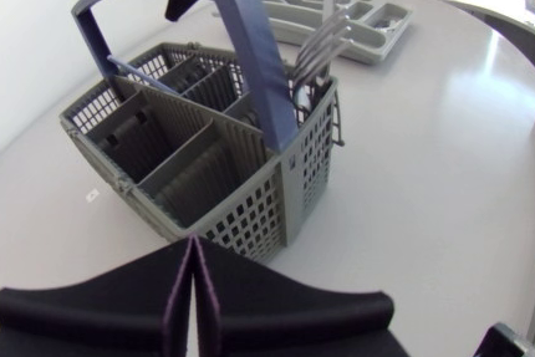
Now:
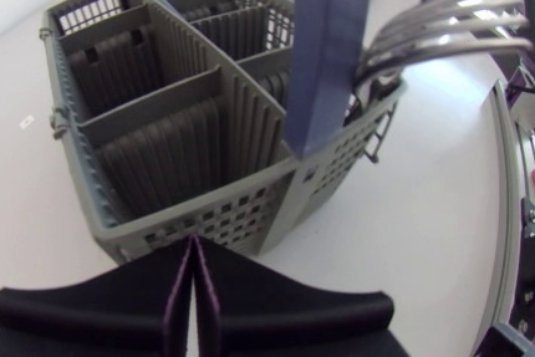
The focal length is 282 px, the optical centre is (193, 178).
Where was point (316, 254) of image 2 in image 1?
hidden
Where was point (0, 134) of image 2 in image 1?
[68, 205]
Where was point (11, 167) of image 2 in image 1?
[79, 238]
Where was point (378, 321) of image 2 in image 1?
on the gripper
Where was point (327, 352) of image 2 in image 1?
on the gripper
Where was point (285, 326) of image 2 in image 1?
on the gripper
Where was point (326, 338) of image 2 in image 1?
on the gripper
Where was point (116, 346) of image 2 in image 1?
on the gripper
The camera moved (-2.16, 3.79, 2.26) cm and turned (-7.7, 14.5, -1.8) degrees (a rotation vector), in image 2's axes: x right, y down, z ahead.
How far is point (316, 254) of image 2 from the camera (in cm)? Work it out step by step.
In image 1: hidden, so can't triangulate
Depth ~ 18.2 cm
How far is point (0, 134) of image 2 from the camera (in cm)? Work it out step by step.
In image 1: (68, 205)
Lens distortion: too large to triangulate
Depth ~ 27.9 cm
